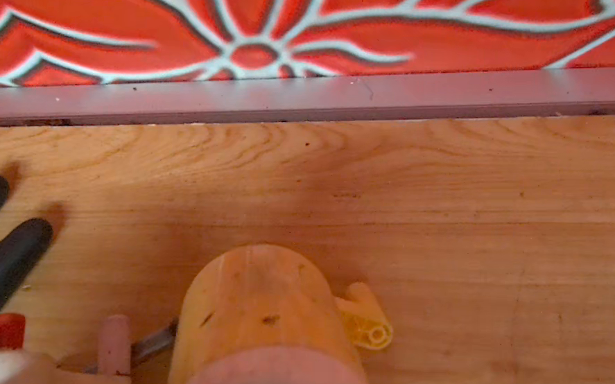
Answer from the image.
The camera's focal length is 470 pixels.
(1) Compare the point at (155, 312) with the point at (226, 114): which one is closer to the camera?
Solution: The point at (155, 312)
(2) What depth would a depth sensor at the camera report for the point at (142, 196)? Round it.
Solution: Around 22cm
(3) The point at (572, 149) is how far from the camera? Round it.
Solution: Around 22cm
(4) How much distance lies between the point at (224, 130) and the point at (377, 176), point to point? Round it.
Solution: Around 8cm
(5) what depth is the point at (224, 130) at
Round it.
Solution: Around 23cm
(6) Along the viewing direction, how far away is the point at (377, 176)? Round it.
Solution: Around 22cm
